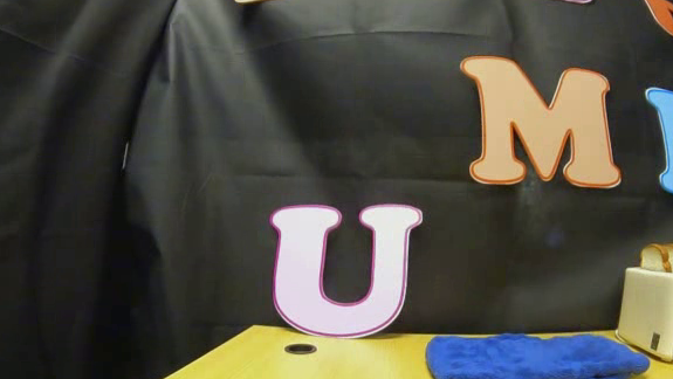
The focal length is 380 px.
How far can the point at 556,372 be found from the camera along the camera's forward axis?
1.197 feet

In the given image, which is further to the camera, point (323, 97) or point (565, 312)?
point (323, 97)

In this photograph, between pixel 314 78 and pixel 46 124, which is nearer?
pixel 46 124

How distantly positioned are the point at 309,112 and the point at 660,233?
847 millimetres

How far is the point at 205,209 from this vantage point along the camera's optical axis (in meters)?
0.745

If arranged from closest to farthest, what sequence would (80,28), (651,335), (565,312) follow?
1. (651,335)
2. (80,28)
3. (565,312)

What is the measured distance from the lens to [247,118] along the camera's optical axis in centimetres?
81.5

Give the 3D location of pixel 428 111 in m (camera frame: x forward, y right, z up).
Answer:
(0.756, 0.189, 0.190)

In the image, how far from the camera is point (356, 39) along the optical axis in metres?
0.824

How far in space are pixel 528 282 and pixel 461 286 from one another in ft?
0.462

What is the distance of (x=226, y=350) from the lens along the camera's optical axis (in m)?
0.538

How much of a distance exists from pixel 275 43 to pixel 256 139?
29.5cm

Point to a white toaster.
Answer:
[666, 305]

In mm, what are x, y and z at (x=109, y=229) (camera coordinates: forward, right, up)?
(585, -409, -62)

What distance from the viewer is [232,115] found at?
812mm

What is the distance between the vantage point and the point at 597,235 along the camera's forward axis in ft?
2.092

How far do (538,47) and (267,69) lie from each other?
637 millimetres

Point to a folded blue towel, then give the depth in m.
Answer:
(536, 360), 0.410 m

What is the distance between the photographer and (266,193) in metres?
0.782
